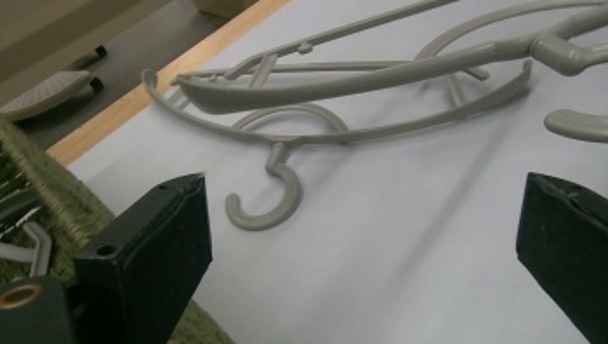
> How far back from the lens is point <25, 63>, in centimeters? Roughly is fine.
120
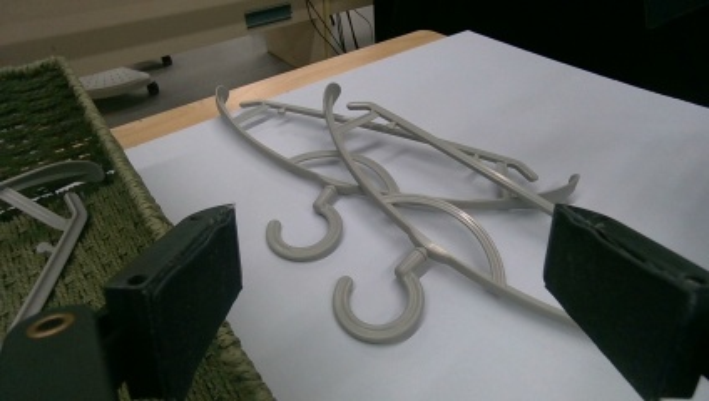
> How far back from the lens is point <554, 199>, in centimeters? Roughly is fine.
33
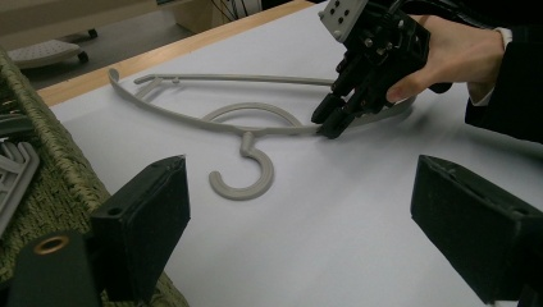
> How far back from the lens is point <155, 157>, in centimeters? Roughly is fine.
30
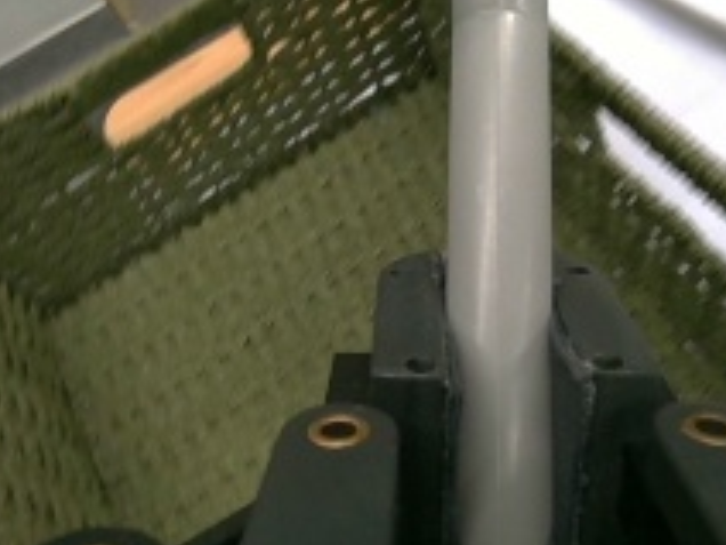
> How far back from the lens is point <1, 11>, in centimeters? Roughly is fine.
133
